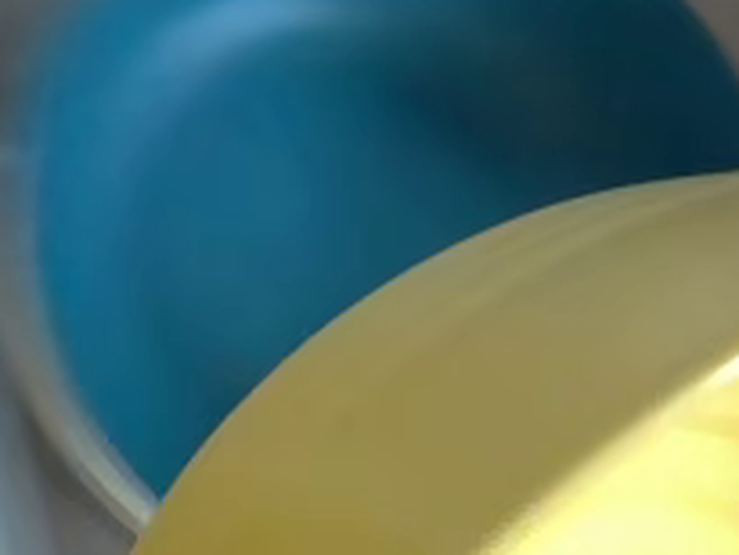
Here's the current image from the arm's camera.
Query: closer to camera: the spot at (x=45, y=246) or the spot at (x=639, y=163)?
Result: spot at (x=45, y=246)
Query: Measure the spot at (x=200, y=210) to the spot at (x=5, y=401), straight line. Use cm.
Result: 7.9
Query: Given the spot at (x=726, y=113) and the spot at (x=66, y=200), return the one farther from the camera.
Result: spot at (x=726, y=113)
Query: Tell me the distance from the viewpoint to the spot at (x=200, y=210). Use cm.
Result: 33.8
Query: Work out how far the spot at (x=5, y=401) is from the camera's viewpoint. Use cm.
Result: 32.2
